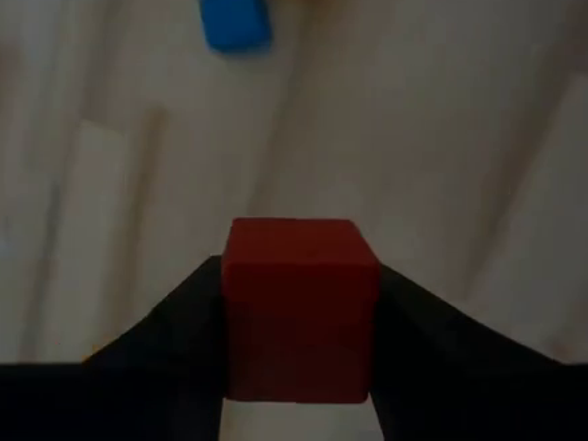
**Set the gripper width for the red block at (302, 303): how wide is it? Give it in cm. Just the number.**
2.8

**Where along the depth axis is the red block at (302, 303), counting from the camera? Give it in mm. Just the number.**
81

